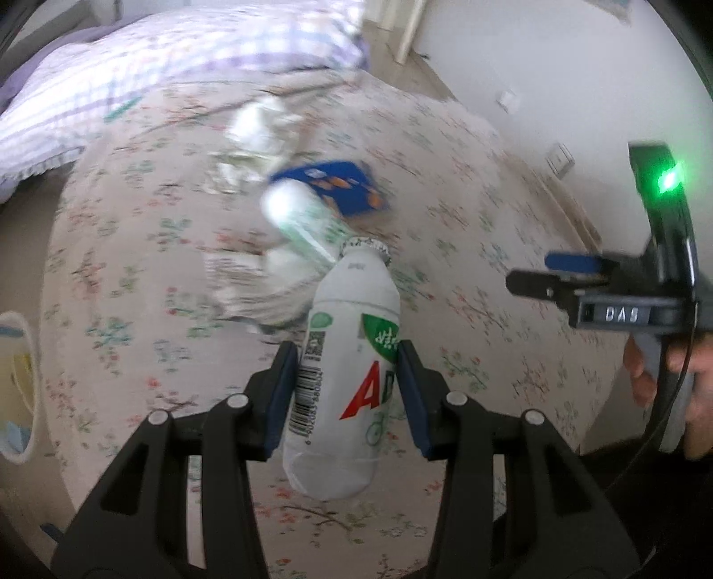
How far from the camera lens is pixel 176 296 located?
0.182 metres

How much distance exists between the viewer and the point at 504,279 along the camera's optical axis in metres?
0.258

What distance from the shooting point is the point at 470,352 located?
0.206 meters

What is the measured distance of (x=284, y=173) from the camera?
23.6cm

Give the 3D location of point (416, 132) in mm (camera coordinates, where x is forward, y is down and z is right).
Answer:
(355, -219, 104)

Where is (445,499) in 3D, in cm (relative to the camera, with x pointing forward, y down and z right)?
(4.4, 5.0, 2.3)

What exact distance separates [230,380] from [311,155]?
0.785 feet

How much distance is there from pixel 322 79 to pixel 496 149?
31.0cm

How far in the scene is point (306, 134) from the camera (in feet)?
0.974

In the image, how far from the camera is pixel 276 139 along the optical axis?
203 mm

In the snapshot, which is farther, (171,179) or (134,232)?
(171,179)

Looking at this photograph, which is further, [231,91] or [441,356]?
[231,91]

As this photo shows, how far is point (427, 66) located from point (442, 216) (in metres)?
1.923

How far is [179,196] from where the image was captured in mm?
221

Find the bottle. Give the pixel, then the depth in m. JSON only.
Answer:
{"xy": [343, 379], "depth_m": 0.097}

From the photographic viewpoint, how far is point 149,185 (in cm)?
22.4

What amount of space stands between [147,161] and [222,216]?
0.499ft

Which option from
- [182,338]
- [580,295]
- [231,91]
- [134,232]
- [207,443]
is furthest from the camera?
[231,91]
